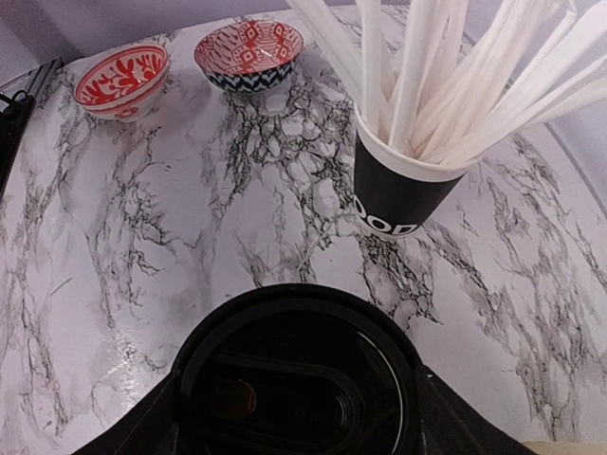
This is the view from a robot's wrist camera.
depth to point (x=148, y=385): 8 inches
point (x=118, y=208) camera distance: 11 inches
point (x=66, y=267) depth (from camera): 10 inches
